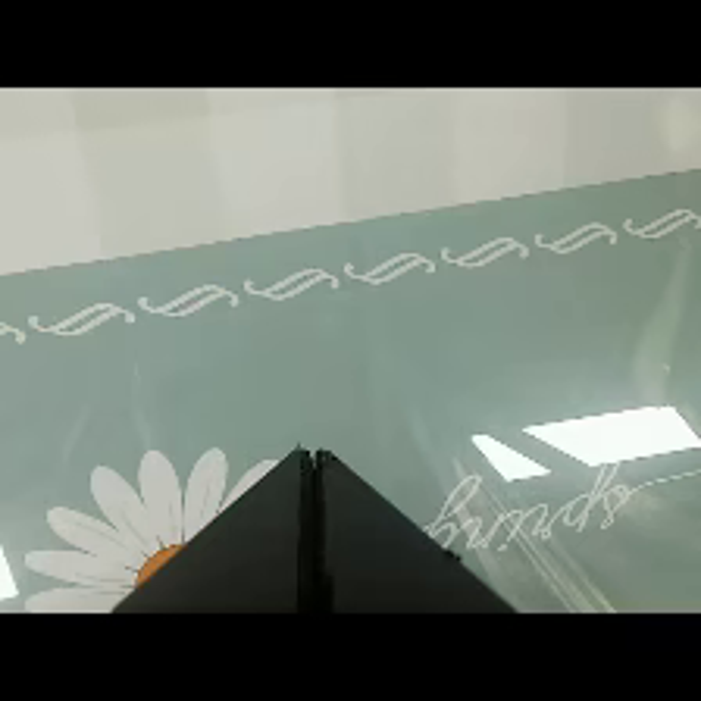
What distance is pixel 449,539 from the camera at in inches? It's 12.4 inches away.
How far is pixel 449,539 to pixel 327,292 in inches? I'd say 4.8 inches.
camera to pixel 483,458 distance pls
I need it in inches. Somewhere near 11.9 inches.
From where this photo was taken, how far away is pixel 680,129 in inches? 10.5 inches or so.
